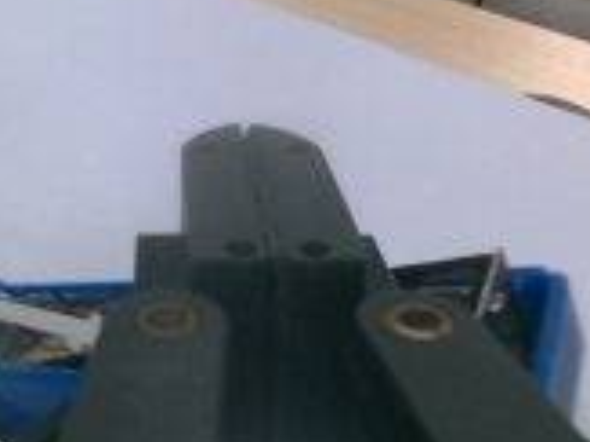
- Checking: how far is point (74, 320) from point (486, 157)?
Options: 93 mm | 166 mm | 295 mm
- 166 mm
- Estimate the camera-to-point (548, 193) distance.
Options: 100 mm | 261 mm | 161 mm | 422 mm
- 261 mm
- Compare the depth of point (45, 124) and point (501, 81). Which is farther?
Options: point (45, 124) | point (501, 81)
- point (501, 81)
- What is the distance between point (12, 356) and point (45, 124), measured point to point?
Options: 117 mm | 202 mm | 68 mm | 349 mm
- 117 mm
